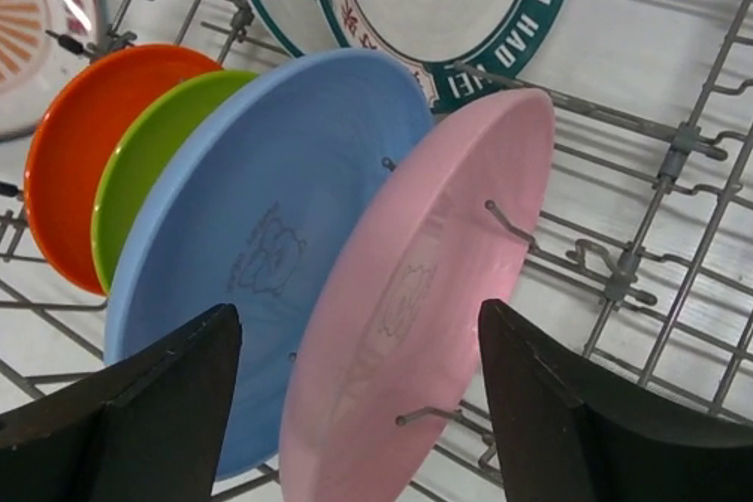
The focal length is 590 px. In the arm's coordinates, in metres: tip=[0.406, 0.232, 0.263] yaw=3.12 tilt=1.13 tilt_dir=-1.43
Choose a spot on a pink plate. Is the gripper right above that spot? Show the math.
Pink plate: at (422, 308)
Spot straight below the gripper: (495, 346)
Error right in the picture ≈ -0.015 m
Error up in the picture ≈ 0.013 m
Picture right, in the arm's axes = (cos(yaw), sin(yaw)) = (cos(3.12), sin(3.12)) = (-1.000, 0.022)
Picture up, in the arm's axes = (-sin(yaw), cos(yaw)) = (-0.022, -1.000)
Move = error right × picture right + error up × picture up = -0.015 × (-1.000, 0.022) + 0.013 × (-0.022, -1.000) = (0.015, -0.013) m
Target = tip + move = (0.406, 0.232) + (0.015, -0.013) = (0.421, 0.219) m
Length of the move = √(0.015² + (-0.013)²) = 0.01985 m
Lined up (within 0.02 m)? 0.01985 < 0.02, so yes
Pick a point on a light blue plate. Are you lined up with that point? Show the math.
Light blue plate: at (257, 233)
Spot straight below the gripper: (495, 346)
Error right in the picture ≈ -0.070 m
Error up in the picture ≈ 0.042 m
Picture right, in the arm's axes = (cos(yaw), sin(yaw)) = (cos(3.12), sin(3.12)) = (-1.000, 0.022)
Picture up, in the arm's axes = (-sin(yaw), cos(yaw)) = (-0.022, -1.000)
Move = error right × picture right + error up × picture up = -0.070 × (-1.000, 0.022) + 0.042 × (-0.022, -1.000) = (0.069, -0.044) m
Target = tip + move = (0.406, 0.232) + (0.069, -0.044) = (0.475, 0.188) m
Length of the move = √(0.069² + (-0.044)²) = 0.082 m
Lined up (within 0.02 m)? 0.082 ≥ 0.02, so no
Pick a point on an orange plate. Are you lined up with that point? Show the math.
Orange plate: at (70, 144)
Spot straight below the gripper: (495, 346)
Error right in the picture ≈ -0.180 m
Error up in the picture ≈ 0.098 m
Picture right, in the arm's axes = (cos(yaw), sin(yaw)) = (cos(3.12), sin(3.12)) = (-1.000, 0.022)
Picture up, in the arm's axes = (-sin(yaw), cos(yaw)) = (-0.022, -1.000)
Move = error right × picture right + error up × picture up = -0.180 × (-1.000, 0.022) + 0.098 × (-0.022, -1.000) = (0.178, -0.102) m
Target = tip + move = (0.406, 0.232) + (0.178, -0.102) = (0.584, 0.130) m
Length of the move = √(0.178² + (-0.102)²) = 0.205 m
Lined up (within 0.02 m)? 0.205 ≥ 0.02, so no
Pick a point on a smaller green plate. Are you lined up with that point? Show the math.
Smaller green plate: at (145, 166)
Spot straight below the gripper: (495, 346)
Error right in the picture ≈ -0.133 m
Error up in the picture ≈ 0.079 m
Picture right, in the arm's axes = (cos(yaw), sin(yaw)) = (cos(3.12), sin(3.12)) = (-1.000, 0.022)
Picture up, in the arm's axes = (-sin(yaw), cos(yaw)) = (-0.022, -1.000)
Move = error right × picture right + error up × picture up = -0.133 × (-1.000, 0.022) + 0.079 × (-0.022, -1.000) = (0.131, -0.082) m
Target = tip + move = (0.406, 0.232) + (0.131, -0.082) = (0.537, 0.150) m
Length of the move = √(0.131² + (-0.082)²) = 0.155 m
Lined up (within 0.02 m)? 0.155 ≥ 0.02, so no
